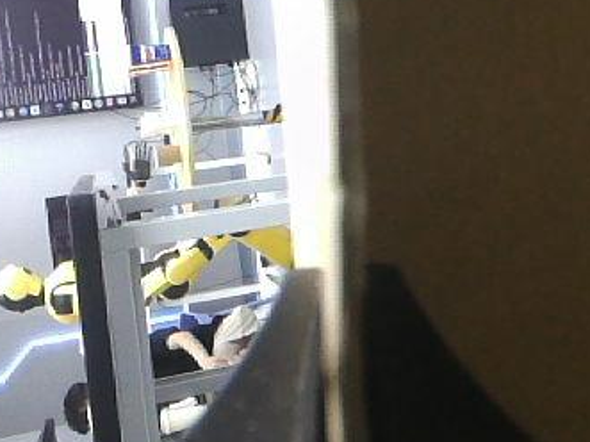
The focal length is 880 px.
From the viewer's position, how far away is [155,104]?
178.80 inches

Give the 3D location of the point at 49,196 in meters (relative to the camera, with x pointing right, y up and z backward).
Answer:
(-1.225, 0.128, -4.506)

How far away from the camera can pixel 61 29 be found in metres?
4.36

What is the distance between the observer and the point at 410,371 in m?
0.09

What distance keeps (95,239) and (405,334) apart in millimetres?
1417

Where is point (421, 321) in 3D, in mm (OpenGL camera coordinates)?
(14, -11, -100)

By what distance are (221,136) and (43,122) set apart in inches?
35.46

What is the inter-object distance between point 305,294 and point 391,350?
0.056ft

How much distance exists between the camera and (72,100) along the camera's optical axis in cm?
445.0

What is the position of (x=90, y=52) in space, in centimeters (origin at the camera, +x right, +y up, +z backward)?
(-103.1, 84.8, -442.1)

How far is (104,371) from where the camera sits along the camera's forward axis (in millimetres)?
1527

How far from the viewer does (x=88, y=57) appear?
4424mm

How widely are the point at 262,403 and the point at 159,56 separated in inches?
170.59

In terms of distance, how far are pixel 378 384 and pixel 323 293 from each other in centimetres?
2.2

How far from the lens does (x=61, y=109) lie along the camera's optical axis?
444.4 cm

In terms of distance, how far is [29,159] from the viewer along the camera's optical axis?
446.5cm

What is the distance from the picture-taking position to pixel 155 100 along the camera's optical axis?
4535 millimetres
